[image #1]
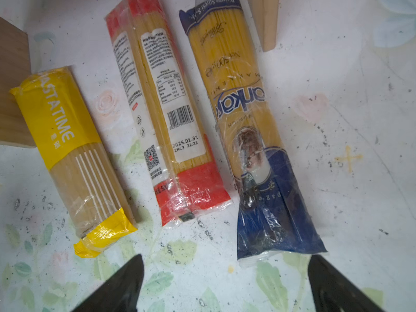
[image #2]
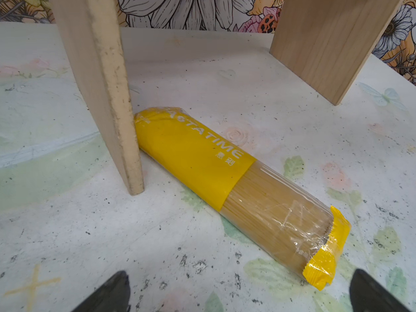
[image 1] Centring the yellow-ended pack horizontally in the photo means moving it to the right.
